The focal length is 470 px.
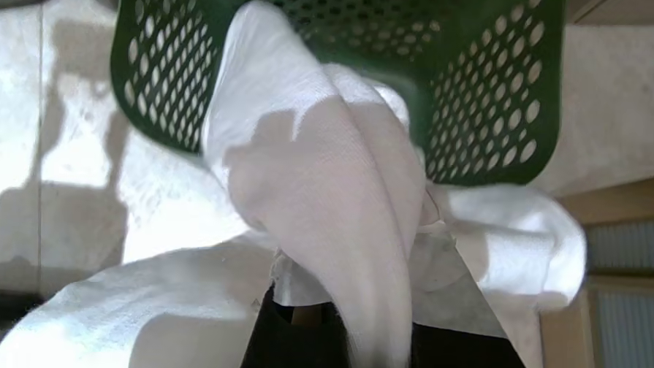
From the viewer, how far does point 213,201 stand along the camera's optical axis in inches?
26.14

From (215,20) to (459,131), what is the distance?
13.26 inches

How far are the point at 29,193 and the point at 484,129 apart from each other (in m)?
0.596

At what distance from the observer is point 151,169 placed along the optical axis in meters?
0.661

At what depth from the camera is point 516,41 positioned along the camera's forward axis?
49.3 cm

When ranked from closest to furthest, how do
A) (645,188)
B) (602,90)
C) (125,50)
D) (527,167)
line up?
(125,50) → (527,167) → (645,188) → (602,90)

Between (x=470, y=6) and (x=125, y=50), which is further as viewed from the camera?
(x=470, y=6)

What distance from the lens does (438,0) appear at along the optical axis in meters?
0.566

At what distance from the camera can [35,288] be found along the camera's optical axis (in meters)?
0.619

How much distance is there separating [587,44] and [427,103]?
0.993 ft

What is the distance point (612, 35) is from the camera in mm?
776

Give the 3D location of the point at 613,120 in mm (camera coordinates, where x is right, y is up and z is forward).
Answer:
(456, 101, 762)

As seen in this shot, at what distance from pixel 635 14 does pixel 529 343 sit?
20.86 inches

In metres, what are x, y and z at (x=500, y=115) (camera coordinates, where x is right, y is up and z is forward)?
(0.183, 0.073, 0.509)

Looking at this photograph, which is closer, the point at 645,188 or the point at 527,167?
the point at 527,167

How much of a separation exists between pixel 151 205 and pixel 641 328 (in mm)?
620

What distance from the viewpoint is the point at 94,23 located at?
2.244 feet

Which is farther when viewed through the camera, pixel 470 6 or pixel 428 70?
pixel 428 70

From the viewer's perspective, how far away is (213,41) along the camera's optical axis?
0.629 m

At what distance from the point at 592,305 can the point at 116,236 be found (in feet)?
2.087

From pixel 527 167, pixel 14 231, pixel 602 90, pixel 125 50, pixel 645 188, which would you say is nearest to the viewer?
pixel 125 50

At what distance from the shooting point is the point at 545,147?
1.415ft

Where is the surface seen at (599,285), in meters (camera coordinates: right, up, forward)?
(0.275, -0.102, 0.480)
